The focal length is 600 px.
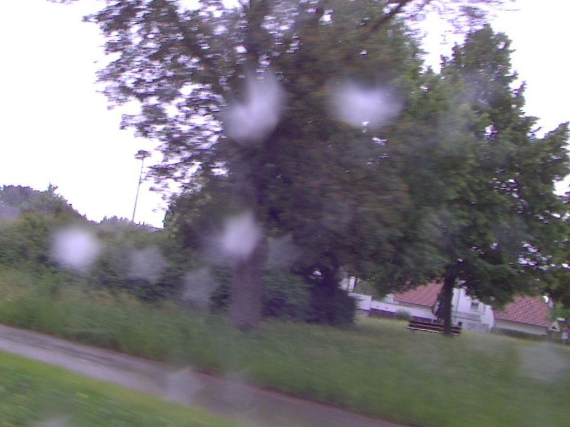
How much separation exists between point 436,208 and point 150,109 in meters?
8.80

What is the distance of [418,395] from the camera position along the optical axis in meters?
6.67

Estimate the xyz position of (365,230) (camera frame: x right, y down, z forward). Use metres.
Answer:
(1.14, 0.25, 8.79)

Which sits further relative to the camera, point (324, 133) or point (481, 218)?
point (481, 218)

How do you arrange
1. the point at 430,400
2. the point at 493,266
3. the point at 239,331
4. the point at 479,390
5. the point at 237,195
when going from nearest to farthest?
the point at 430,400, the point at 479,390, the point at 239,331, the point at 237,195, the point at 493,266

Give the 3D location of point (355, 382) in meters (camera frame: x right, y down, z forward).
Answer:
(0.79, 1.86, 6.89)

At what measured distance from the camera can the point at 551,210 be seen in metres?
21.8

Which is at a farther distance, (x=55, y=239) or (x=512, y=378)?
(x=55, y=239)

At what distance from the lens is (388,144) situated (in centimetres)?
989

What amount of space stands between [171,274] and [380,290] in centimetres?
1273

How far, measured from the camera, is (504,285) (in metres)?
22.6

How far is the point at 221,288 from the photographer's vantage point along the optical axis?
12.7m

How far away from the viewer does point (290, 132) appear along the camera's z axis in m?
8.51

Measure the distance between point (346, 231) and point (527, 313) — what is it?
6937 cm

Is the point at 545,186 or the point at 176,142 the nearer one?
the point at 176,142

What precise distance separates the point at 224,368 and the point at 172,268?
18.5 feet

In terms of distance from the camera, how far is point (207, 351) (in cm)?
760

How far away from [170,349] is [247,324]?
1664 mm

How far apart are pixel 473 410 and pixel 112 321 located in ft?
16.5

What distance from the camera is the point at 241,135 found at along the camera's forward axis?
833 centimetres

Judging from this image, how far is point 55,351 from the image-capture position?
8.60 m

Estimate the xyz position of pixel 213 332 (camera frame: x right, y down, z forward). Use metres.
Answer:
(-1.03, 1.64, 8.45)

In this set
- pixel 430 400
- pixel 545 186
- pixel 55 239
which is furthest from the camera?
pixel 545 186
